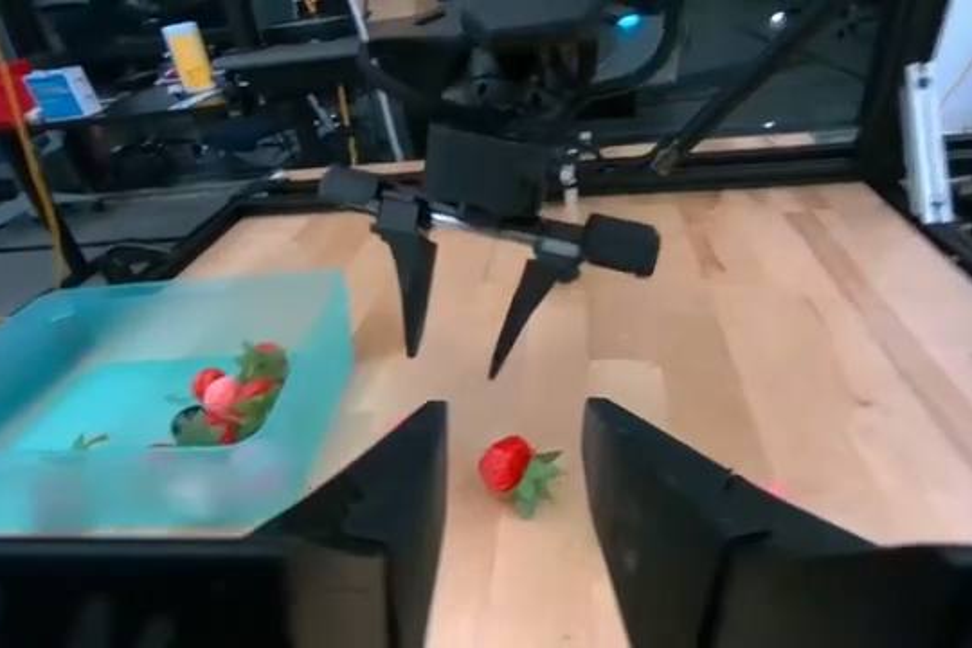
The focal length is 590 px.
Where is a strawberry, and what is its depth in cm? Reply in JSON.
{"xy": [517, 468], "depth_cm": 30.7}
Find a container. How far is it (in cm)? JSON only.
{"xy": [81, 369], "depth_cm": 48.9}
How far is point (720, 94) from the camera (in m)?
0.58
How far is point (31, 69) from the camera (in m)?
1.97
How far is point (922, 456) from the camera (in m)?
0.30
